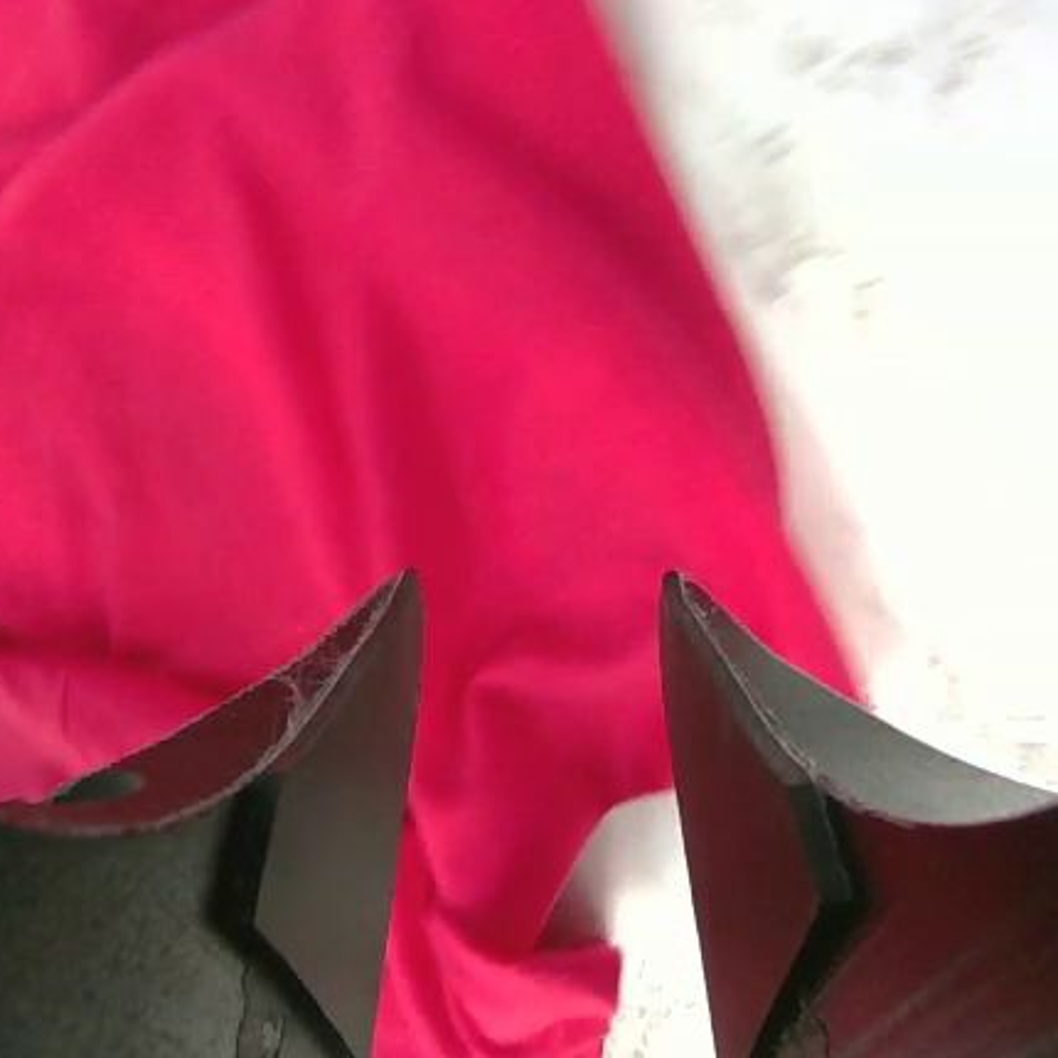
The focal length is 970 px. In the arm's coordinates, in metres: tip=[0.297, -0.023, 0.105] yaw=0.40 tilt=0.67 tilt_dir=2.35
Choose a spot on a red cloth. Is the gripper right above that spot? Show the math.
Red cloth: at (234, 269)
Going straight down, the gripper lands at: (637, 474)
Offset right in the image ≈ -0.102 m
Offset up in the image ≈ 0.046 m
Image right, in the arm's axes = (cos(yaw), sin(yaw)) = (cos(0.40), sin(0.40)) = (0.921, 0.389)
Image up, in the arm's axes = (-sin(yaw), cos(yaw)) = (-0.389, 0.921)
Move = offset right × image right + offset up × image up = -0.102 × (0.921, 0.389) + 0.046 × (-0.389, 0.921) = (-0.112, 0.003) m
Target = tip + move = (0.297, -0.023) + (-0.112, 0.003) = (0.185, -0.020) m
Distance to move = √((-0.112)² + 0.003²) = 0.112 m
Lined up (within 0.02 m)? 0.112 ≥ 0.02, so no
